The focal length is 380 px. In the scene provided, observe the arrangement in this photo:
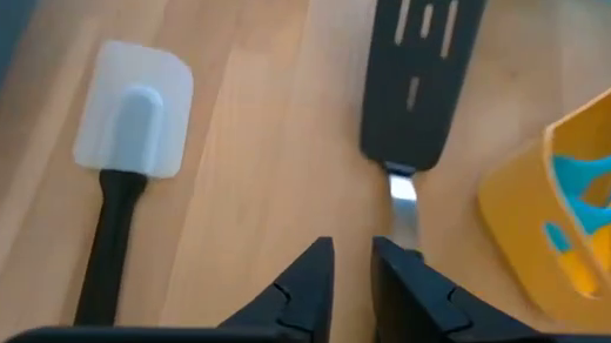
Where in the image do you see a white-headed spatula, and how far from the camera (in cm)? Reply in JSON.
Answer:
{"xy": [136, 118], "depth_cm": 23.9}

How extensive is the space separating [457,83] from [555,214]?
0.112m

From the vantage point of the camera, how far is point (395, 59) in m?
0.268

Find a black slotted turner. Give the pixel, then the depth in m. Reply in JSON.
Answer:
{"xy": [423, 66], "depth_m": 0.272}

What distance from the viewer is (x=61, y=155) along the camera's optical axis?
0.223 m

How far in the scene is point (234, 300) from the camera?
221 millimetres

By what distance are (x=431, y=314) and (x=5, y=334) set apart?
0.224 m

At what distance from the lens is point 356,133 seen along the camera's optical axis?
0.899 feet

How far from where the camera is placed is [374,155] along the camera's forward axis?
0.266 m

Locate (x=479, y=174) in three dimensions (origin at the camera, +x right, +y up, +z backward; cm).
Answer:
(13.4, -0.2, -28.9)

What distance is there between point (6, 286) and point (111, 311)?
2.14 inches

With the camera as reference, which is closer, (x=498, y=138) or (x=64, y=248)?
(x=64, y=248)

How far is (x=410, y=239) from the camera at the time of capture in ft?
0.838

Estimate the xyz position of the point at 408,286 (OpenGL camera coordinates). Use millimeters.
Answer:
(20, -22, -73)

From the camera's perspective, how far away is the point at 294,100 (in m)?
0.270

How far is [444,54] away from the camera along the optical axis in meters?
0.275

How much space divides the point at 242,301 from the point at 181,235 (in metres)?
0.053

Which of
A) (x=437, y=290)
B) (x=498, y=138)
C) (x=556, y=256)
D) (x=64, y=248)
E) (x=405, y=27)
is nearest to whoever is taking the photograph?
(x=437, y=290)

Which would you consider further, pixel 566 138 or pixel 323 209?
pixel 566 138
